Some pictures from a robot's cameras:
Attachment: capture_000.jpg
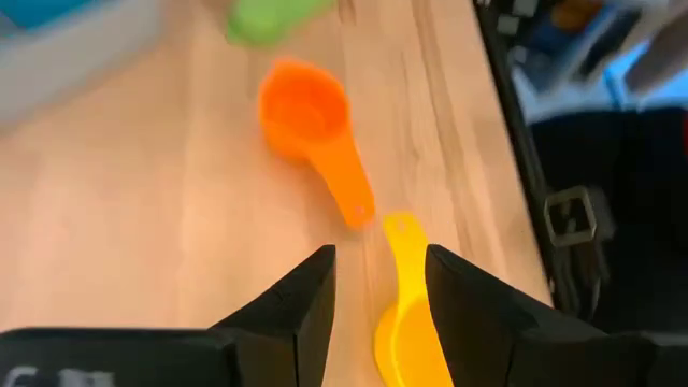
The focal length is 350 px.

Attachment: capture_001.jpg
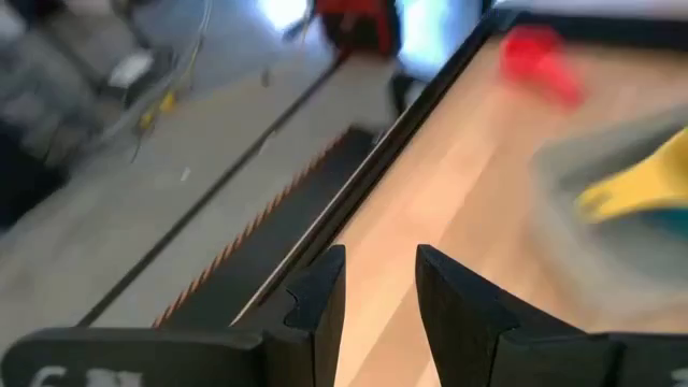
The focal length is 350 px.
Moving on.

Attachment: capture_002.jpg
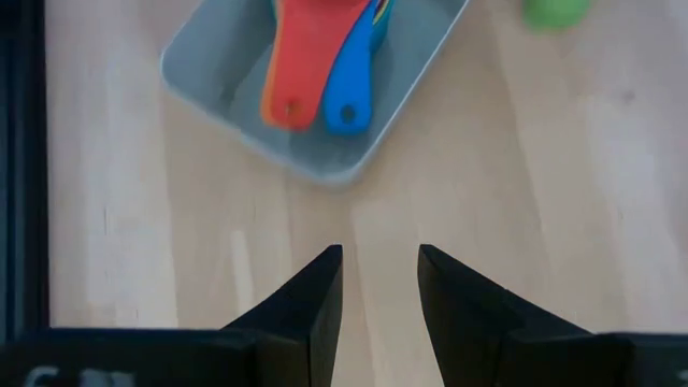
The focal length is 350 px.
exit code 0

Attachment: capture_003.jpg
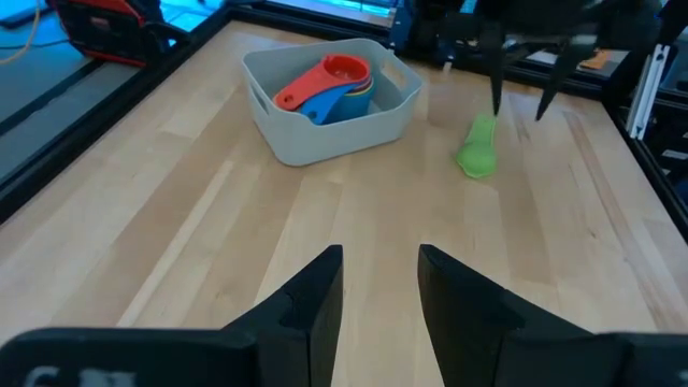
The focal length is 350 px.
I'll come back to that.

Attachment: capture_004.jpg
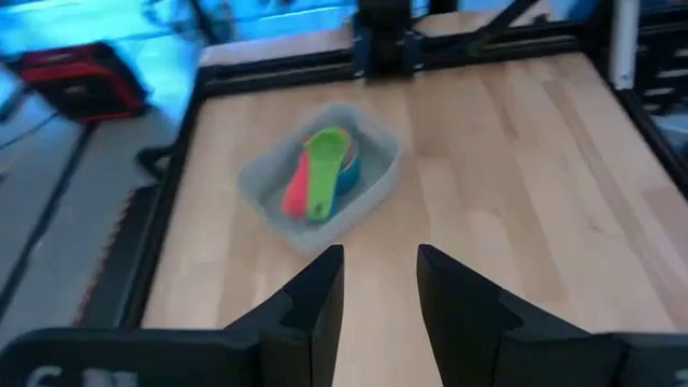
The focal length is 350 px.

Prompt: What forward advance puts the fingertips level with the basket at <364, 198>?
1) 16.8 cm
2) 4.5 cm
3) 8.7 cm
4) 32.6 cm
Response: 4

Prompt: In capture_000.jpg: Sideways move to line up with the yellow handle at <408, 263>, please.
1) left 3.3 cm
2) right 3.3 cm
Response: 2

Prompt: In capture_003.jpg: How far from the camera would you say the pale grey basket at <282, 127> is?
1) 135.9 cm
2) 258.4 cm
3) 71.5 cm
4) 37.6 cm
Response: 4

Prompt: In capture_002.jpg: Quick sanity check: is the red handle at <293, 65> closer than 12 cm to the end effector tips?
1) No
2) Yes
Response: 1

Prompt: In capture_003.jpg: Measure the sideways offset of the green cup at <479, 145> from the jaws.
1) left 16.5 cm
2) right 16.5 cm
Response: 2

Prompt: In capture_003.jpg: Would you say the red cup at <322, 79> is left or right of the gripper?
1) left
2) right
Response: 1

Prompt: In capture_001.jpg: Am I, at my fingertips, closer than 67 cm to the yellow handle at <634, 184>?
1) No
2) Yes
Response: 2

